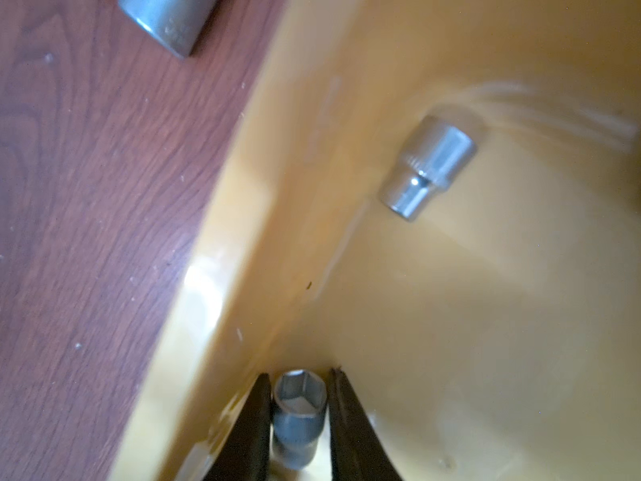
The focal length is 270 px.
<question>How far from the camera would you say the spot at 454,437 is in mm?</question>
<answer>94 mm</answer>
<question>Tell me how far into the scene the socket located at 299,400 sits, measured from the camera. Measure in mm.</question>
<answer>85 mm</answer>
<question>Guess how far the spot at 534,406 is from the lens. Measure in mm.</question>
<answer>90 mm</answer>
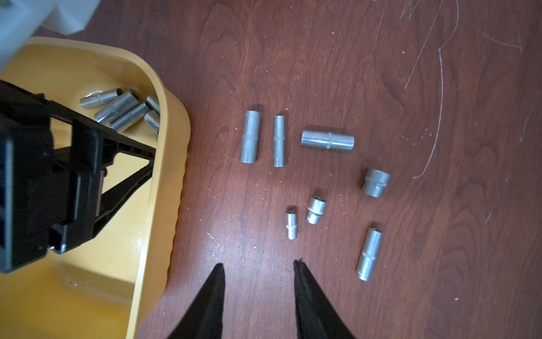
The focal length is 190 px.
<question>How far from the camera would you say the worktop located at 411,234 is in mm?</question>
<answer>181 mm</answer>
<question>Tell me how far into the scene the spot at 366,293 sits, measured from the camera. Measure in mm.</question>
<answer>186 mm</answer>
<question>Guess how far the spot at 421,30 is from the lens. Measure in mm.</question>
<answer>177 mm</answer>
